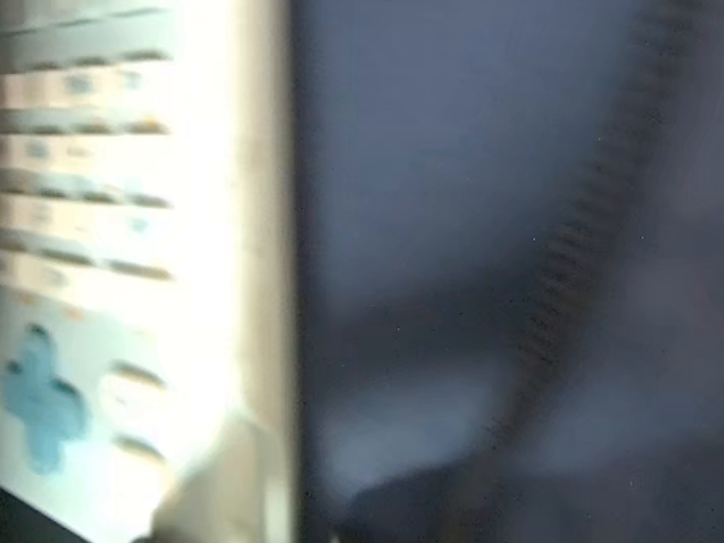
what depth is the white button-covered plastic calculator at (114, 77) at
Seen from the camera, the white button-covered plastic calculator at (114, 77) lies at a depth of 9.7cm.
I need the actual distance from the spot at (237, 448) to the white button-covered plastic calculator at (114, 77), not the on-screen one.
The white button-covered plastic calculator at (114, 77) lies at a distance from the spot at (237, 448) of about 5.3cm.
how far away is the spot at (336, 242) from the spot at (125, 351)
The distance of the spot at (125, 351) from the spot at (336, 242) is about 3.6cm.
